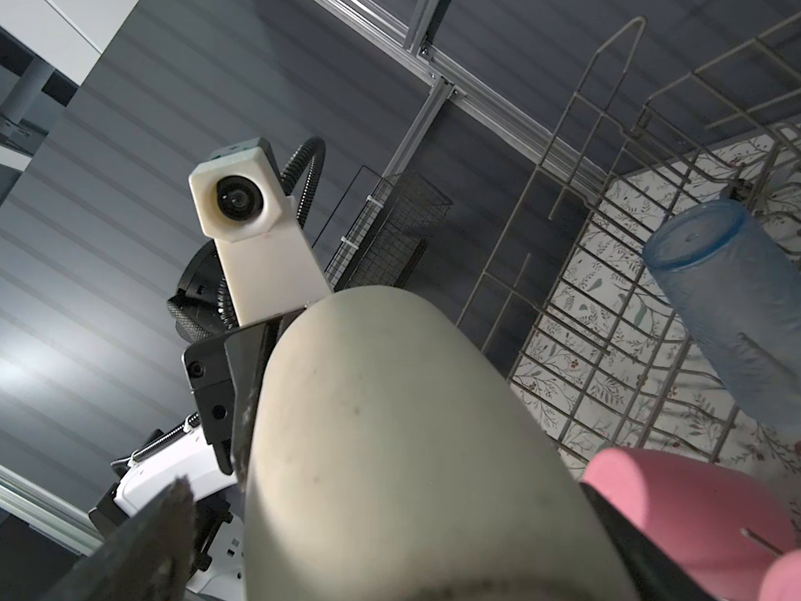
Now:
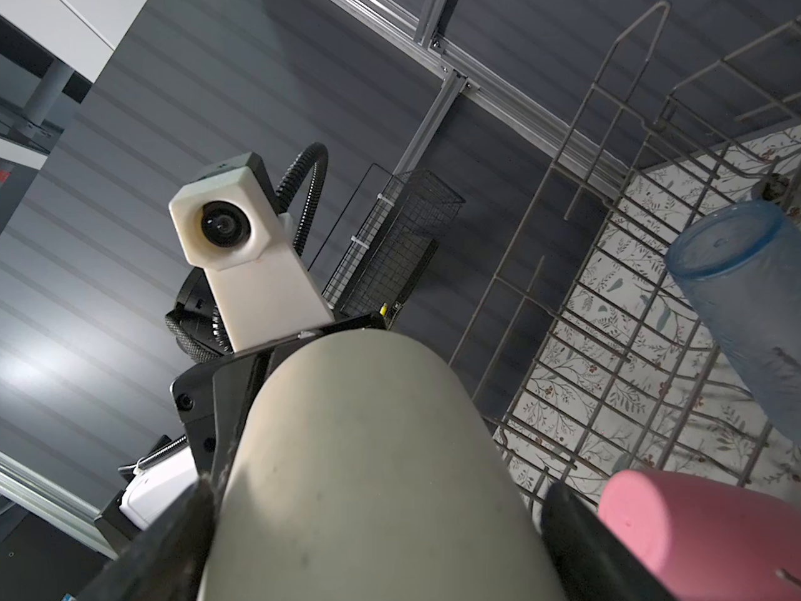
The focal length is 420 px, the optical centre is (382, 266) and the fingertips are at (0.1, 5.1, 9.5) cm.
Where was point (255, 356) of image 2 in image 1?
[264, 324]
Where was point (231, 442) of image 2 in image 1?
[251, 389]
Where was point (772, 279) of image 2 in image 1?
[737, 270]
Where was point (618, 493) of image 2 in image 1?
[601, 469]
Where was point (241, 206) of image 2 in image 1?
[255, 180]
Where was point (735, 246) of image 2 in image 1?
[704, 240]
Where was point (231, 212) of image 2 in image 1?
[245, 187]
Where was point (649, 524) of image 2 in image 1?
[629, 495]
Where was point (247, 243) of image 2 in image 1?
[260, 217]
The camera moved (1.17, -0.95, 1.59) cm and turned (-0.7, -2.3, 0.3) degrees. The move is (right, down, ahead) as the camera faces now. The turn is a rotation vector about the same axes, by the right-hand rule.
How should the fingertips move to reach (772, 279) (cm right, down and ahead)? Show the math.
Match in image 1: (737, 270)
Lens distortion: small
Without the rotation = (737, 270) rotated by (0.7, 2.3, -0.3) degrees = (767, 263)
Shift in y = 263 − 279 = -16 px
Pixels from centre = 263 − 266 = -3 px
Depth = (focal length × move down − pixels from centre × move ahead) ÷ shift = (420 × (-0.95) − (-3) × 1.59) ÷ (-16) = (-399 − (-4.77)) ÷ (-16) = -394.23 ÷ (-16) = 24.6 cm
Right of the camera ≈ 23.0 cm
Down from the camera ≈ 0.7 cm
From the fingertips = (right, down, depth) − fingertips = (23.0, 0.7, 24.6) − (0.1, 5.1, 9.5) = (22.9, -4.4, 15.1) cm
Would the fingertips close on that exact spot? no
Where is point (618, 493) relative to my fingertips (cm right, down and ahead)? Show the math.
Match in image 1: (601, 469)
Lens distortion: small
Without the rotation = (601, 469) rotated by (0.7, 2.3, -0.3) degrees = (623, 466)
Shift in y = 466 − 493 = -27 px
Pixels from centre = 466 − 266 = 200 px
Depth = (focal length × move down − pixels from centre × move ahead) ÷ shift = (420 × (-0.95) − 200 × 1.59) ÷ (-27) = (-399 − 318) ÷ (-27) = -717 ÷ (-27) = 26.6 cm
Right of the camera ≈ 15.1 cm
Down from the camera ≈ 13.5 cm
From the fingertips = (right, down, depth) − fingertips = (15.1, 13.5, 26.6) − (0.1, 5.1, 9.5) = (15.0, 8.4, 17.1) cm
Would the fingertips close on that exact spot? no
